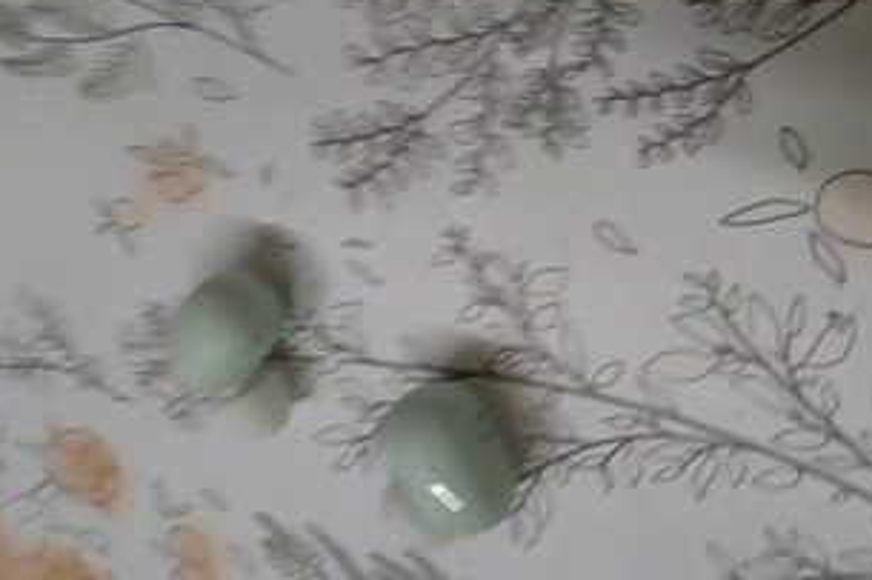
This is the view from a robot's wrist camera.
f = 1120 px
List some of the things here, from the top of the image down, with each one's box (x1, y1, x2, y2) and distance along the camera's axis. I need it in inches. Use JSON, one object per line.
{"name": "green egg-shaped object", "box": [166, 269, 286, 400], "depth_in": 6.4}
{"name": "green egg-shaped object", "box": [377, 380, 517, 537], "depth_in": 5.8}

